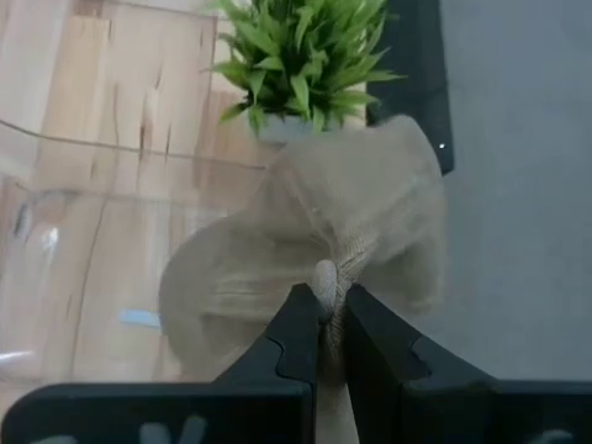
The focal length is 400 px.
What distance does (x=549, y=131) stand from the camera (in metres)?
1.47

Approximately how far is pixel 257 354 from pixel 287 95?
208mm

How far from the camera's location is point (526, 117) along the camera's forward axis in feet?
4.79

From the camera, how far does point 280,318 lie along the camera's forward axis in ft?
0.26

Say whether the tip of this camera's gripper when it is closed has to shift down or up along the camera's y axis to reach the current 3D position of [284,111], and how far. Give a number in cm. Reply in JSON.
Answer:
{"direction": "up", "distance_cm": 9.0}

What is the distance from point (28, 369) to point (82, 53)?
26.0 cm

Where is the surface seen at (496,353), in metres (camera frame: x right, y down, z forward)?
(0.628, 0.412, 1.256)

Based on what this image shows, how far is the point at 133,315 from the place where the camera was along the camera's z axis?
30.5 cm

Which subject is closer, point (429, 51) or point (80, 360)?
point (80, 360)

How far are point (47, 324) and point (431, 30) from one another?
1.48 metres

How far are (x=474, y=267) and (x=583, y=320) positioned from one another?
42.1cm

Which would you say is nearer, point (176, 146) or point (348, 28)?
point (348, 28)

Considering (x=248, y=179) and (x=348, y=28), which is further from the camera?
(x=248, y=179)

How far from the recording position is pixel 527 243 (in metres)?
1.35

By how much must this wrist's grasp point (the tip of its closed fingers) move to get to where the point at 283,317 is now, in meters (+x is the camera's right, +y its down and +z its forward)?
(-0.011, 0.000, -0.029)

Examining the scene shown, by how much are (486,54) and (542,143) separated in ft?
1.26

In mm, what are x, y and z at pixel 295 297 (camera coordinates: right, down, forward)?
(0, 17, 92)

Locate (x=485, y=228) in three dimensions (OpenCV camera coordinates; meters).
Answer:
(0.628, 0.023, 1.338)

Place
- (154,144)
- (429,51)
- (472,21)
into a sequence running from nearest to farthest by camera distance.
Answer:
(154,144) → (429,51) → (472,21)

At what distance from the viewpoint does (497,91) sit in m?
1.46

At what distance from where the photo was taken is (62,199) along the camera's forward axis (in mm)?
314

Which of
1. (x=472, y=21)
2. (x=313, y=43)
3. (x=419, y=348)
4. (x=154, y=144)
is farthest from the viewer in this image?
(x=472, y=21)

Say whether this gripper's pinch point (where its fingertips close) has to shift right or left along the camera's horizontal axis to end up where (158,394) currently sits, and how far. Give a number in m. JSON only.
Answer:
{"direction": "left", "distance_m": 0.021}

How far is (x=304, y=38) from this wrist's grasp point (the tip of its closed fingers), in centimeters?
17.0

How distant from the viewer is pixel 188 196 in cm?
33.2

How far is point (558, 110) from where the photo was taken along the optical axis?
149.1cm

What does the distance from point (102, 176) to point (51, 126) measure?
61mm
